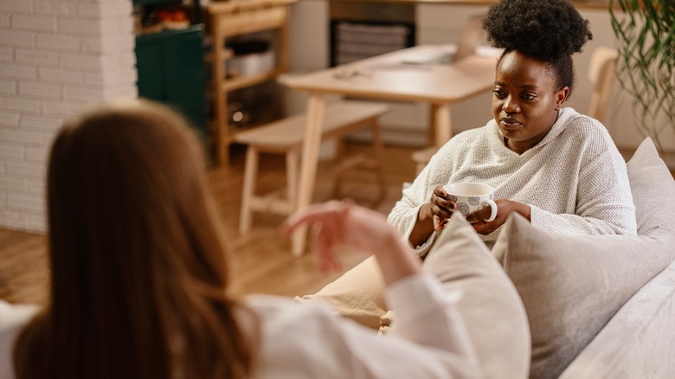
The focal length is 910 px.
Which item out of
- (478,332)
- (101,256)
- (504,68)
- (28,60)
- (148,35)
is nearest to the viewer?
(101,256)

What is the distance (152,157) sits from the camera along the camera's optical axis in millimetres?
952

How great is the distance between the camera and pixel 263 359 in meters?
1.02

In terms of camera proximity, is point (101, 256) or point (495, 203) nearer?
point (101, 256)

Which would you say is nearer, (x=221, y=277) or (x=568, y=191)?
(x=221, y=277)

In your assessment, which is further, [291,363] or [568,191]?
[568,191]

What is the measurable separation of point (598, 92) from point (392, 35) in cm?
185

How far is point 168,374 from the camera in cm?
97

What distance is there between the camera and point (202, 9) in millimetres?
5082

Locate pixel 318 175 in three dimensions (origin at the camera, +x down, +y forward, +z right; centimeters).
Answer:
(-8, 503, -10)

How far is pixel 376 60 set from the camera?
4.39 m

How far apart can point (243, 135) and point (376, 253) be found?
9.88ft

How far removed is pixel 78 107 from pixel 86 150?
3.10m

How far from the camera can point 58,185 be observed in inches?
38.0

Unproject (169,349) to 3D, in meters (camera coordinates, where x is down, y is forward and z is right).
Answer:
(0.17, 0.96, -0.18)

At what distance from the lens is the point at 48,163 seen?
3.24 ft

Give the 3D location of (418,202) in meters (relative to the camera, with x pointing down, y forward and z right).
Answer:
(0.03, 2.16, 0.19)

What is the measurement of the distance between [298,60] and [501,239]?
182 inches

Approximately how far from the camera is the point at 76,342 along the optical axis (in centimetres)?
99

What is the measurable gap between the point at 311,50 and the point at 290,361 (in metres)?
5.00

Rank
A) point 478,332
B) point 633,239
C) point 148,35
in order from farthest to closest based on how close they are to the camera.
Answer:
point 148,35 > point 633,239 > point 478,332

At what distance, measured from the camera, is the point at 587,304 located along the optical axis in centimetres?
146

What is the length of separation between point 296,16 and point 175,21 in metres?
1.21
